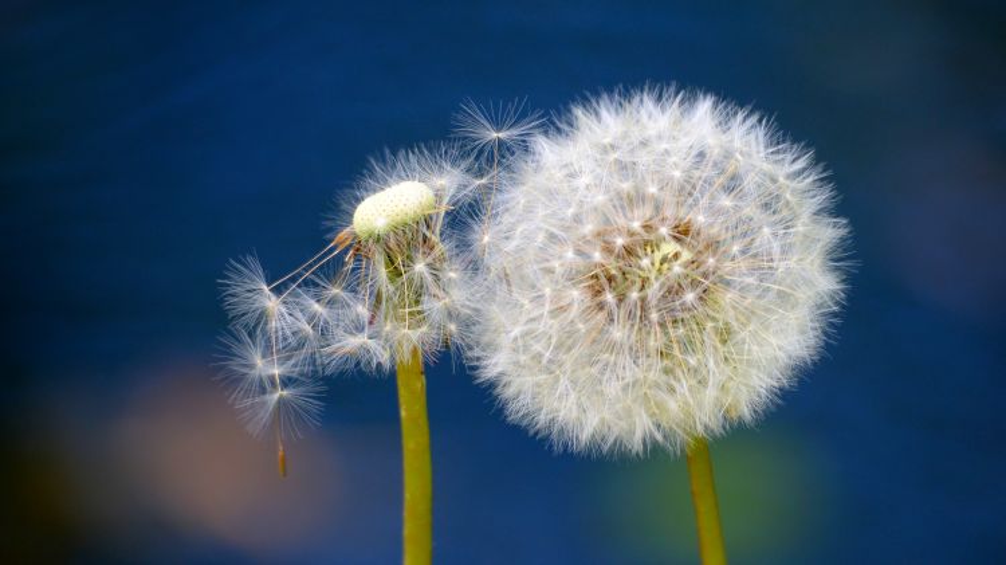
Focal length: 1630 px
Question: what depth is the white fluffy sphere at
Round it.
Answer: 18 cm

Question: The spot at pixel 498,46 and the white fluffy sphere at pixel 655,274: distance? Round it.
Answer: 6 cm

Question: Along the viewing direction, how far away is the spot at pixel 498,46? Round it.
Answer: 23 cm

